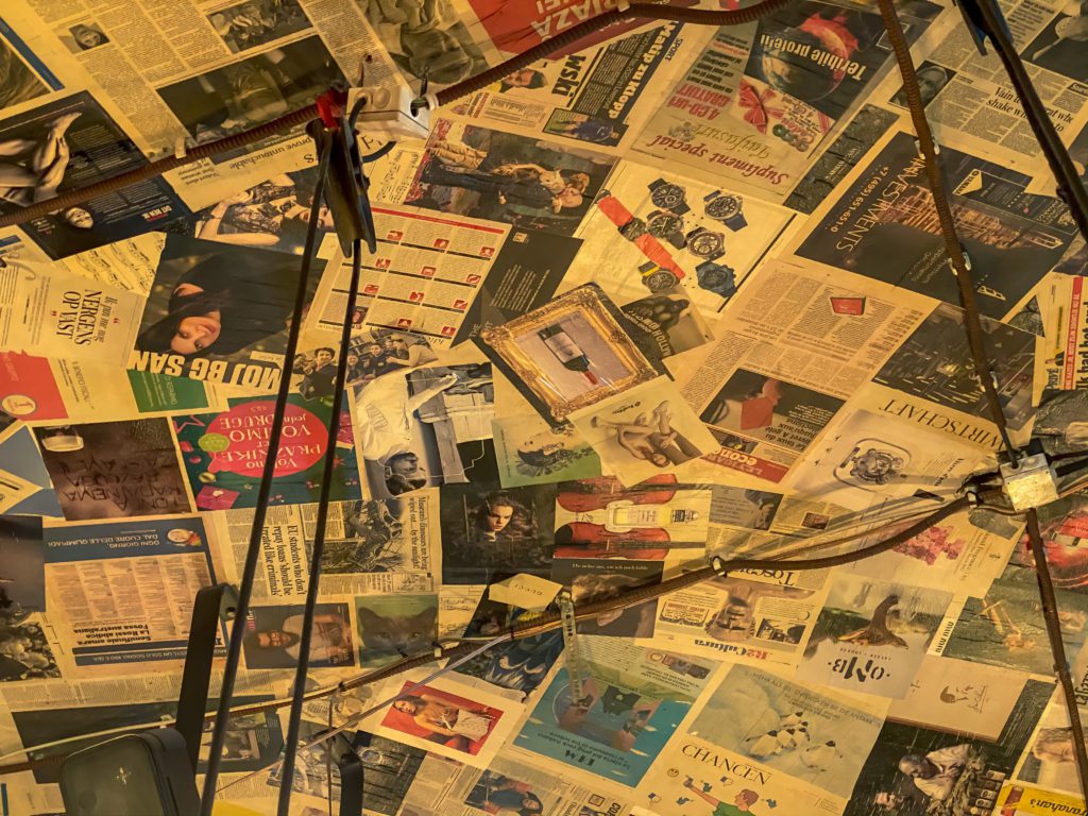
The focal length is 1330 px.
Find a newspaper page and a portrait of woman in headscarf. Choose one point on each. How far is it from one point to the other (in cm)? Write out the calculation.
Newspaper page: at (911, 226), depth ~ 156.6 cm
Portrait of woman in headscarf: at (219, 301), depth ~ 156.1 cm
Offset across the image ~ 82.1 cm
Depth offset = 156.6 - 156.1 = 0.5 cm
Distance = sqrt(offset across the image**2 + depth offset**2) = sqrt(82.1**2 + 0.5**2) = 82.1 cm
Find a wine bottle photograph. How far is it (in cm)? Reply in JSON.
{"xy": [570, 354], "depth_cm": 163.0}
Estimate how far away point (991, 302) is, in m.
1.61
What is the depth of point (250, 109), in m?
1.43
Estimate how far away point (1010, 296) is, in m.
1.61
